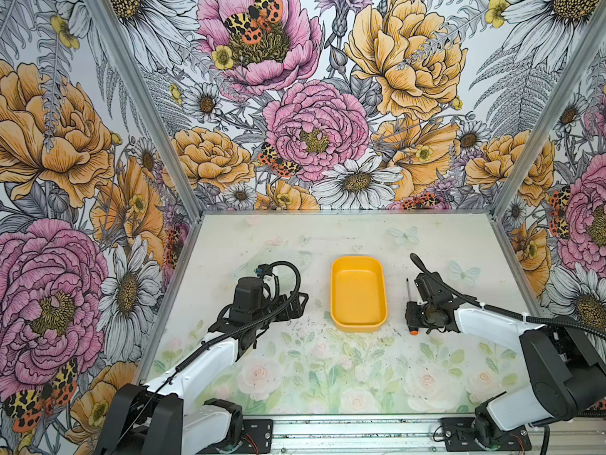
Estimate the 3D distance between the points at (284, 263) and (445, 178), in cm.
73.0
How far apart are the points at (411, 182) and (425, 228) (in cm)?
18.4
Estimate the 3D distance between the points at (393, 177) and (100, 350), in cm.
100.7
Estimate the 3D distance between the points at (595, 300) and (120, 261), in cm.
124.7
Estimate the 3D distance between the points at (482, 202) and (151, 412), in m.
1.24
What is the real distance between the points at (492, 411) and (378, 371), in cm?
29.3
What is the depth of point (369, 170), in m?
1.13
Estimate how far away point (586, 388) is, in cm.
44.8
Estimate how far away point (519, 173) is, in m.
1.12
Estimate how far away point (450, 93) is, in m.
0.93
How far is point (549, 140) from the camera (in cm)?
98.5
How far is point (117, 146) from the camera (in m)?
0.83
